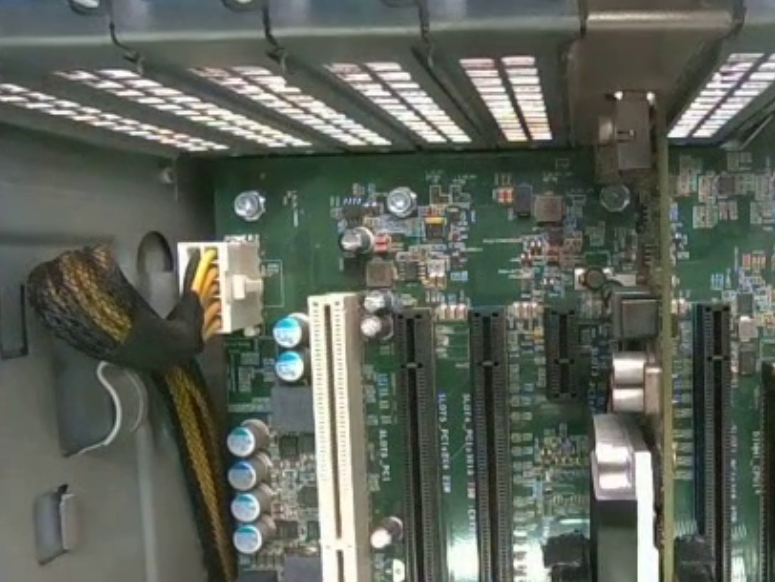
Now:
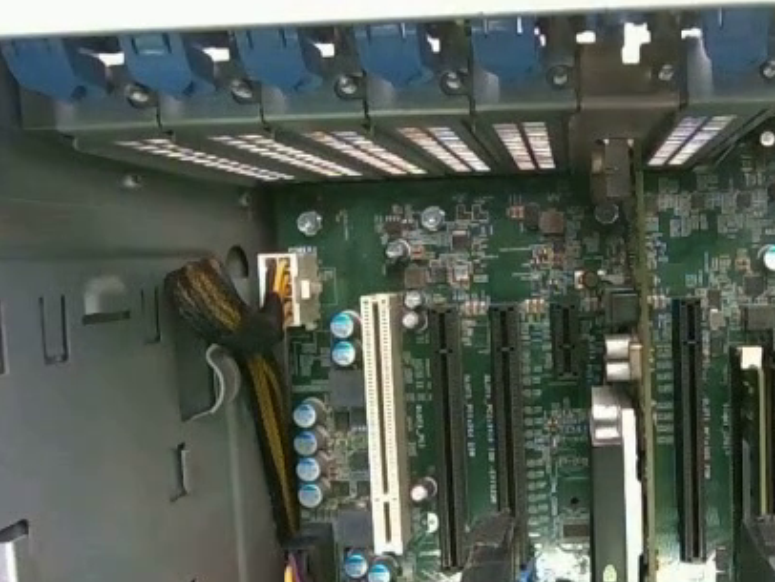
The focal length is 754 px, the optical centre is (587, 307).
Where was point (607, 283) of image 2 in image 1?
[616, 284]
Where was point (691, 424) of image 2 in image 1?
[716, 457]
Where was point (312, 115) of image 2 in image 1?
[187, 34]
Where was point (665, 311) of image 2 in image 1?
[684, 319]
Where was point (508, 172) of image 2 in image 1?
[494, 144]
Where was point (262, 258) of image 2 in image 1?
[183, 248]
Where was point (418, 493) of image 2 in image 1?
[380, 538]
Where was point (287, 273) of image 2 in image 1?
[214, 267]
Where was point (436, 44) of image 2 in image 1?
out of view
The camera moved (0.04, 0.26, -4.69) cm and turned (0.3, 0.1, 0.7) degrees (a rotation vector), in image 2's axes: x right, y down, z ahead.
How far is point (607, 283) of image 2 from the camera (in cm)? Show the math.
Match in image 1: (616, 284)
Lens distortion: small
With the camera's turn undone = (616, 284) rotated by (-0.3, -0.1, -0.7) degrees = (614, 288)
Disparity in x = 614 - 607 = 7 px, too small to triangulate
Estimated depth ≈ 24.3 cm
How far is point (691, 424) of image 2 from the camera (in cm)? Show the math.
Match in image 1: (716, 457)
Lens distortion: small
With the camera's turn undone = (716, 457) rotated by (-0.3, -0.1, -0.7) degrees = (717, 459)
Disparity in y = 459 - 424 = 35 px
Pixels from centre = 459 - 307 = 152 px
Depth = (focal length * move down - pixels from centre * move ahead) / disparity = (754 * 0.26 - 152 * (-4.69)) / 35 = (196.04 - (-712.88)) / 35 = 908.92 / 35 = 26.0 cm
